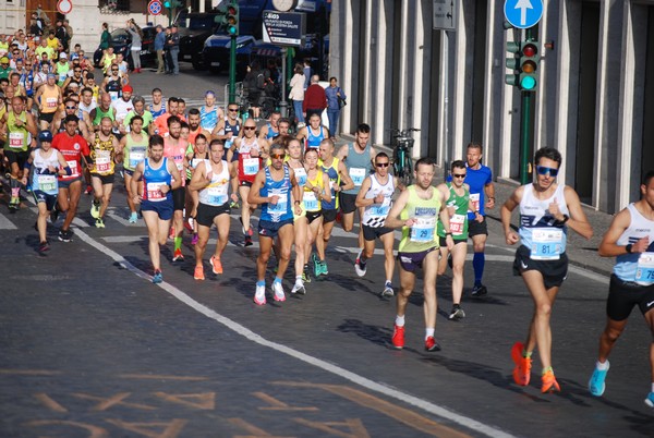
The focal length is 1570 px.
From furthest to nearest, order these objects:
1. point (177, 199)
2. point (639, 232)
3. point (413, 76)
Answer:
point (413, 76) → point (177, 199) → point (639, 232)

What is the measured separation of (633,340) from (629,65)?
33.9ft

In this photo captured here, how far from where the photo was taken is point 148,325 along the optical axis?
49.6 ft

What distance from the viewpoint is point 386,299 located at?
17.1 metres

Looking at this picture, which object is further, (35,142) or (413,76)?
(413,76)

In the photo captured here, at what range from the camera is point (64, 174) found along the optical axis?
21.5 m

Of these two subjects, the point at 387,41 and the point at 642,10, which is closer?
the point at 642,10

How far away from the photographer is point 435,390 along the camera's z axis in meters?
12.2

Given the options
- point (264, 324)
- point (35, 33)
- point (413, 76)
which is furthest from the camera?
point (35, 33)

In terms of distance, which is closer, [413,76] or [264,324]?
[264,324]

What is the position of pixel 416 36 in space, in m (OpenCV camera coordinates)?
(1.96, -3.98, 34.16)

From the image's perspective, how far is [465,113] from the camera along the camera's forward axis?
31.8 metres

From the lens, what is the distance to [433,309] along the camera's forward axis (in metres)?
13.8

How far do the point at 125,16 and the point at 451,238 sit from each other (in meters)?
66.8

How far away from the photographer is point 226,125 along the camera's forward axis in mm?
26312

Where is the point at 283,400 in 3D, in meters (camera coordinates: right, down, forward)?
(-0.32, 1.36, 11.73)

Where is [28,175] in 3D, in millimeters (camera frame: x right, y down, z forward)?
(-5150, -744, 27078)

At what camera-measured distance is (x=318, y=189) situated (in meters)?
18.0

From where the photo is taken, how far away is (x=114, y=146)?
76.6 feet

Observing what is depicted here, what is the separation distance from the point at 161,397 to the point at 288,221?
5333 millimetres

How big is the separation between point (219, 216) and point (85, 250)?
2.72 meters

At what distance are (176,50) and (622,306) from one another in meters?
45.1

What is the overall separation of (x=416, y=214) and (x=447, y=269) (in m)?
5.49
